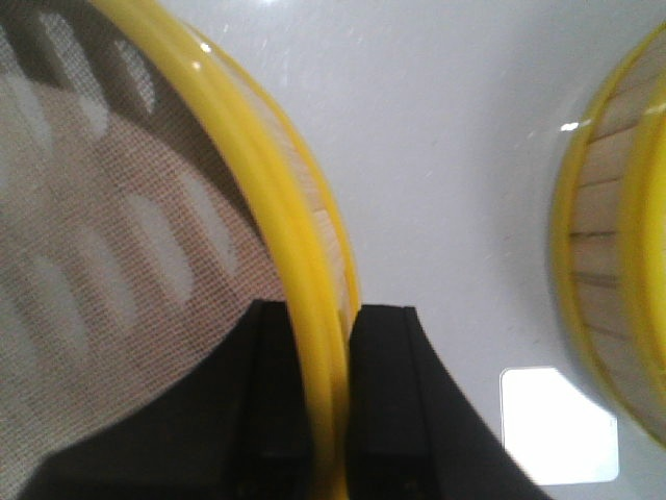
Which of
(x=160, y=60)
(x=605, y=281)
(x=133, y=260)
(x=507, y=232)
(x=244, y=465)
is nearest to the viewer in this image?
(x=244, y=465)

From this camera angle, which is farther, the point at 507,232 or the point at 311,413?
the point at 507,232

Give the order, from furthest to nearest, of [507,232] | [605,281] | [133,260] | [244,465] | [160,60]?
[507,232] > [605,281] > [133,260] > [160,60] > [244,465]

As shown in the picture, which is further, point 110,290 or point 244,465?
point 110,290

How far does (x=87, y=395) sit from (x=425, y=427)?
125 mm

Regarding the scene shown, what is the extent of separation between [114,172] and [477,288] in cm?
15.1

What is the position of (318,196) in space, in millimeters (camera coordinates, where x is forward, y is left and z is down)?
(215, 6, -13)

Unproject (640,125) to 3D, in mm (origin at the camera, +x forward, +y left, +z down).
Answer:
(169, -101, -33)

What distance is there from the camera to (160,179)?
6.07 inches

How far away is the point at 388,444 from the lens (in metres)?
0.073

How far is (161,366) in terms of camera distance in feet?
0.513

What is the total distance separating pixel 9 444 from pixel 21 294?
0.047m

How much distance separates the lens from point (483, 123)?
0.223 meters

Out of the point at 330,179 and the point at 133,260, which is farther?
the point at 330,179

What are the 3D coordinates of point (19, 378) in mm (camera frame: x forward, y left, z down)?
(163, 100, 48)

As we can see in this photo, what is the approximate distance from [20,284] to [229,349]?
0.108m

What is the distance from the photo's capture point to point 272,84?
0.734 feet

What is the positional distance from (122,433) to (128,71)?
4.58 inches

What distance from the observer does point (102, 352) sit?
0.160 meters

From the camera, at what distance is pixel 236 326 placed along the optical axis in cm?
10.1

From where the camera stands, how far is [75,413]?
161 mm

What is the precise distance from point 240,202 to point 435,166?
0.338 ft

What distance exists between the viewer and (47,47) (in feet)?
0.510
